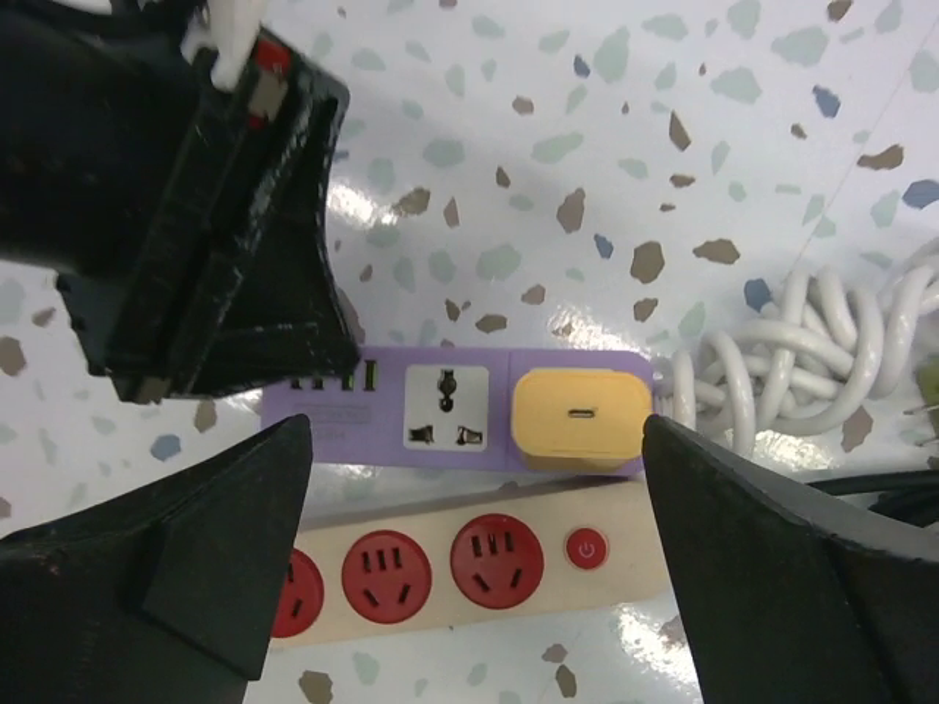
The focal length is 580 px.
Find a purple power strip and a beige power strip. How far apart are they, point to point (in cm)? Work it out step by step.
Purple power strip: pixel (418, 407), depth ≈ 23.1 cm
Beige power strip: pixel (578, 524), depth ≈ 22.4 cm
Gap in the image plane ≈ 7.7 cm
Depth gap = 23.1 − 22.4 = 0.7 cm
Total distance = √(gap in the image plane² + depth gap²) = √(7.7² + 0.7²) = 7.7 cm
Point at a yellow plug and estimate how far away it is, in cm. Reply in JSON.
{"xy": [578, 418], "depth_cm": 17.9}
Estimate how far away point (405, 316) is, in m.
0.266
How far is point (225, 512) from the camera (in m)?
0.100
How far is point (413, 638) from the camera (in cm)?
25.6
